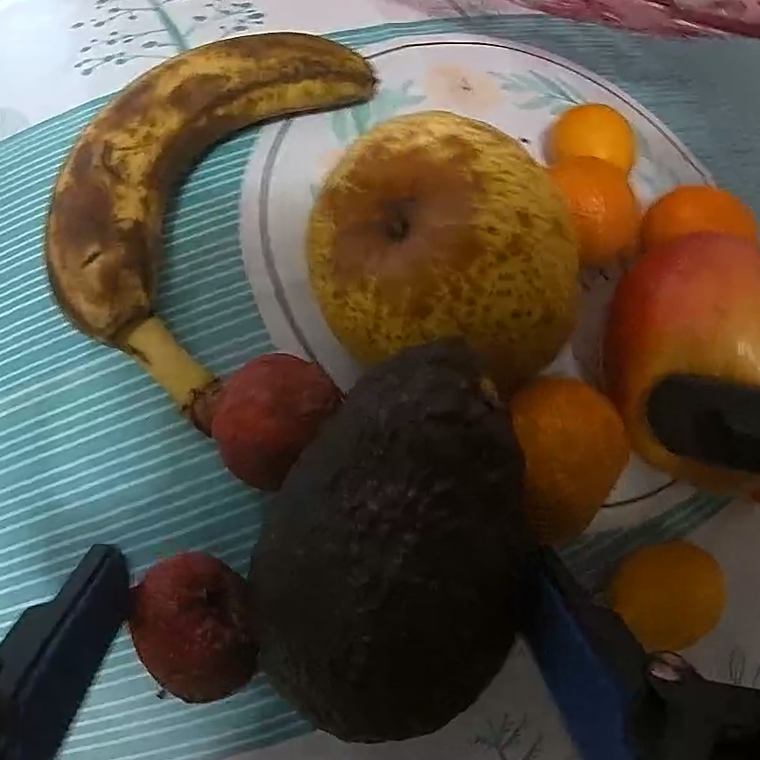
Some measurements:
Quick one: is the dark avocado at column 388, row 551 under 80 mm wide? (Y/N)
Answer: Y.
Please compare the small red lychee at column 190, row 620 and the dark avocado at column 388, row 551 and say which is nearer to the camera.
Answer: The dark avocado is closer.
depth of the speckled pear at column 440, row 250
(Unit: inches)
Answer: The speckled pear at column 440, row 250 sits about 4.0 in away.
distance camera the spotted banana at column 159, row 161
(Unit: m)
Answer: The spotted banana at column 159, row 161 sits about 0.143 m away.
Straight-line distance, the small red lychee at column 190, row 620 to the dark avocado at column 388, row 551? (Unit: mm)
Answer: It's about 49 mm.
